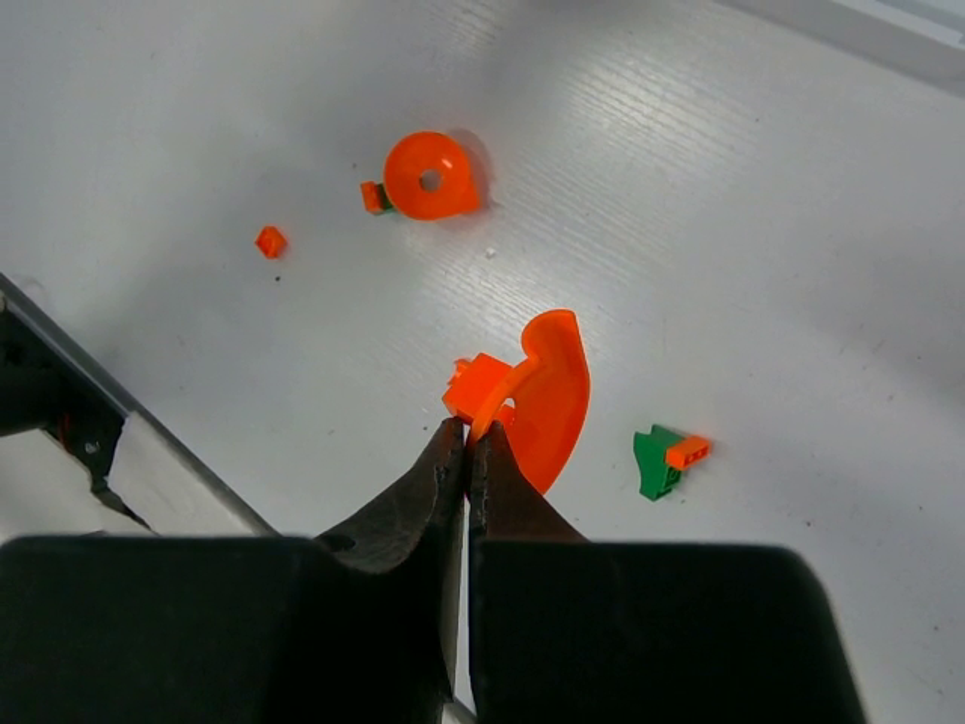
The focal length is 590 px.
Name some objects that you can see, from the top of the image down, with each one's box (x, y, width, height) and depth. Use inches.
1. orange plastic block: [362, 131, 117, 89], 13.0 in
2. orange plastic block: [255, 226, 33, 33], 15.8 in
3. orange plastic block: [443, 309, 147, 184], 5.8 in
4. green plastic block: [633, 425, 52, 76], 11.5 in
5. orange plastic block: [665, 436, 47, 35], 11.2 in

